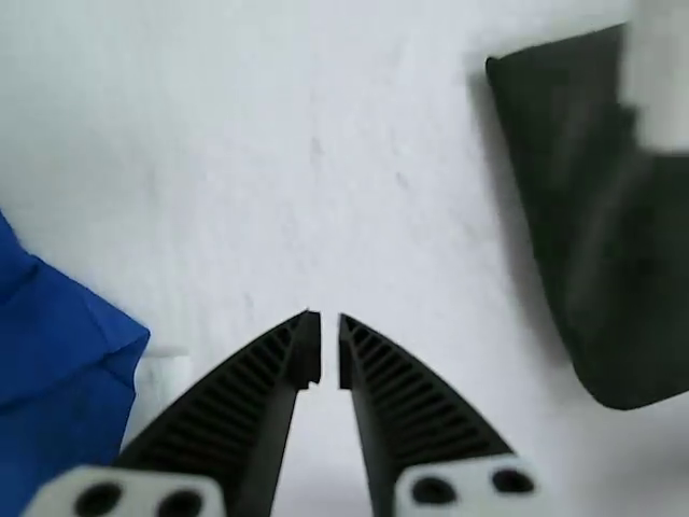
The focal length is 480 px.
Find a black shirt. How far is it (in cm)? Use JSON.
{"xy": [587, 215], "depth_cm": 21.4}
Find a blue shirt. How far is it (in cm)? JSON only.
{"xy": [54, 367], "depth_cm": 21.7}
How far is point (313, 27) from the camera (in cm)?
20.7
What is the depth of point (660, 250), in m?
0.22
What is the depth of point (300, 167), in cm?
22.1
